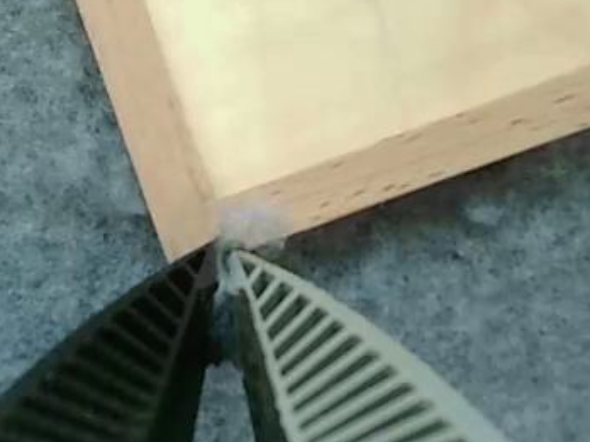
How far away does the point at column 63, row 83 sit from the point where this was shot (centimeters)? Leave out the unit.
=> 13.4
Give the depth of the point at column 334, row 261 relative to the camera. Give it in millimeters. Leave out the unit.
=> 132
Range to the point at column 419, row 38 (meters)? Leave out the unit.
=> 0.128
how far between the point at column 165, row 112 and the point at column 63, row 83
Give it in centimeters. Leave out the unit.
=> 2.2
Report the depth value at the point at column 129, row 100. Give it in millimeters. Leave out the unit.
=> 127
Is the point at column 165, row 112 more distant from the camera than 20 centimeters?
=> no
